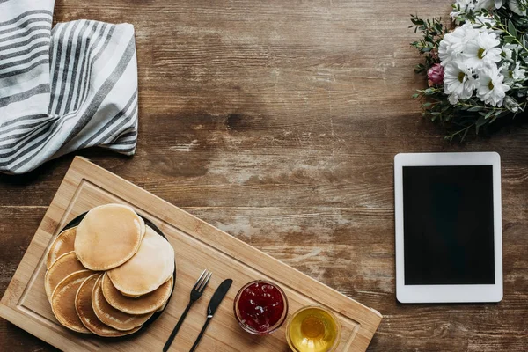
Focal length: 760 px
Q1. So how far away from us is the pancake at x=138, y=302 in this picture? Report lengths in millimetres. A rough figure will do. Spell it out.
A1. One thousand one hundred sixty-six millimetres

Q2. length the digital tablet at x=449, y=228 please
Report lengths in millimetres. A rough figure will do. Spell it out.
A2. Two hundred forty-three millimetres

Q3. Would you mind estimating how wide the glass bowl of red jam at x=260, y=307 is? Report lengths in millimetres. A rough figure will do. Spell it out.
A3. Eighty-four millimetres

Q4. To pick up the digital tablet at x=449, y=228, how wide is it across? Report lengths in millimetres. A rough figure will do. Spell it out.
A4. One hundred seventy-three millimetres

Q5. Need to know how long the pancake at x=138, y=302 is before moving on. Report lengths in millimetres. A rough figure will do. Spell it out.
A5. Ninety-nine millimetres

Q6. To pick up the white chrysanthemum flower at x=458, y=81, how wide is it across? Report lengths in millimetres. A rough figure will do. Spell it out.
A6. Sixty-three millimetres

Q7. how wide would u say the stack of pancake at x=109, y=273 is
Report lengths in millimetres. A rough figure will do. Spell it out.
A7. Two hundred two millimetres

